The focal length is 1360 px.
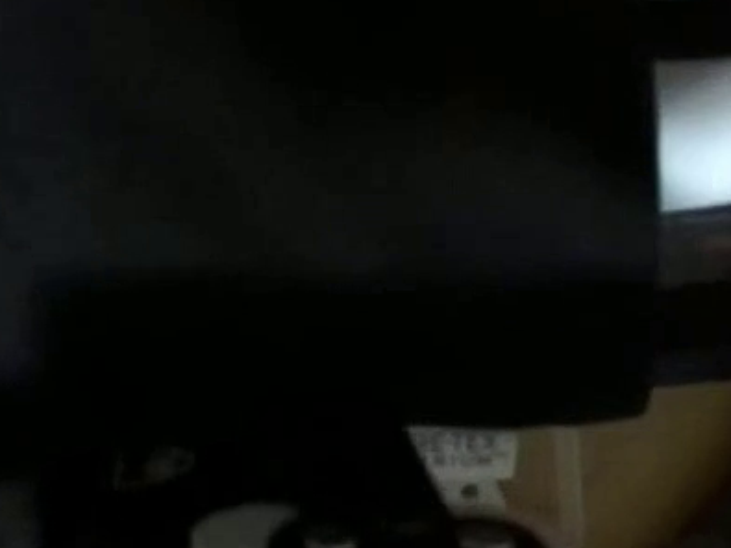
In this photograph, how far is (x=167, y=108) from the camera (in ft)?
0.527

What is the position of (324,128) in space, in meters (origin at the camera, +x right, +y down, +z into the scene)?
(-0.005, -0.017, 0.166)

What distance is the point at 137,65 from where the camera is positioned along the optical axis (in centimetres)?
16.0

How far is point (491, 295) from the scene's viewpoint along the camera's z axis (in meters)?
0.171

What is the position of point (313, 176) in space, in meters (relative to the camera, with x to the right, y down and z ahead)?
(-0.007, -0.012, 0.165)

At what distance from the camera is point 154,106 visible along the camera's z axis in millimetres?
160

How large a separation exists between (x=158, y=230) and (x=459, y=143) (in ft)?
0.123

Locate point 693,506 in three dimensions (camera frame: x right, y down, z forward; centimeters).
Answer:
(5.7, 4.2, 25.6)

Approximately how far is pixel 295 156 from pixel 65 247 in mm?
29

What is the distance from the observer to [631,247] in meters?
0.173

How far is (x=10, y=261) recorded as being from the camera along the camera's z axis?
16.1cm

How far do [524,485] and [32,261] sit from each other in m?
0.116

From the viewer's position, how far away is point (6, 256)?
16.0cm

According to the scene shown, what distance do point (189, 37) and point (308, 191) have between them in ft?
0.075

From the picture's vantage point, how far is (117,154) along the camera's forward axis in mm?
160

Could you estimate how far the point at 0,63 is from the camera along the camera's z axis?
158 millimetres
